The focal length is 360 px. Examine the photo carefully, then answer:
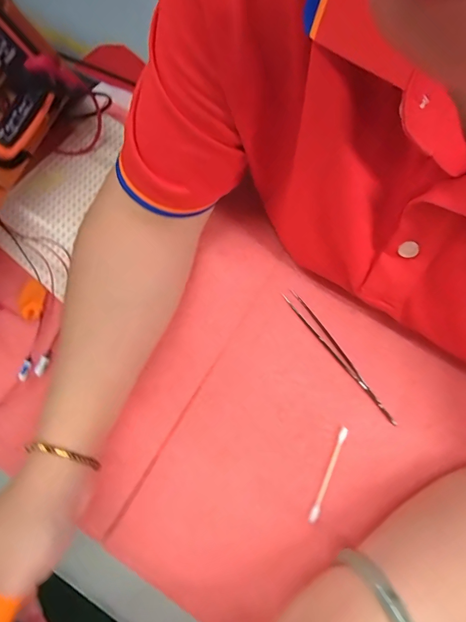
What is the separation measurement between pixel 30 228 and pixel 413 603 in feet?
1.342

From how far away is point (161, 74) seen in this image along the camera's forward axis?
0.684 ft

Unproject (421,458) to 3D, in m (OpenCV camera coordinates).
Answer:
(0.146, 0.114, 0.279)

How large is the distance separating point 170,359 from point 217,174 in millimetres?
152

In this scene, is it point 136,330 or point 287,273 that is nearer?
point 136,330

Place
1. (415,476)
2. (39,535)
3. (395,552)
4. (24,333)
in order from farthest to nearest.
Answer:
(24,333), (415,476), (395,552), (39,535)

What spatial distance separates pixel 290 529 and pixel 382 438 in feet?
0.323

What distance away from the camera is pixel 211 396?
30.1 cm

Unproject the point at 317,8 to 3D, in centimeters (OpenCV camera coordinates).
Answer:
(3.6, -12.7, 15.1)

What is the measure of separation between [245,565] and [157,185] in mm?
280

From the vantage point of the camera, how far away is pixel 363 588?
221mm

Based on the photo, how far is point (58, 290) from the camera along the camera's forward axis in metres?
0.328

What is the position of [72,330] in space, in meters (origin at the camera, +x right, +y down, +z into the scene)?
(-0.113, 0.014, 0.255)

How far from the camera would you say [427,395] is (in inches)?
11.35

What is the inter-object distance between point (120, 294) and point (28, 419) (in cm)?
13.4

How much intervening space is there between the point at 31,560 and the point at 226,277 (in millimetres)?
235

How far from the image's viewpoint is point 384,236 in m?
0.227

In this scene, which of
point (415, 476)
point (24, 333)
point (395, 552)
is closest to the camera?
point (395, 552)

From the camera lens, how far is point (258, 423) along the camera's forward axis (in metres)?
0.293

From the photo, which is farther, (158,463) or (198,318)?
(198,318)

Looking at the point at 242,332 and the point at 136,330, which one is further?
the point at 242,332

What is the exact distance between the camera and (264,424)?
0.959ft

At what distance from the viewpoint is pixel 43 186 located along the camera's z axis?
0.352 meters
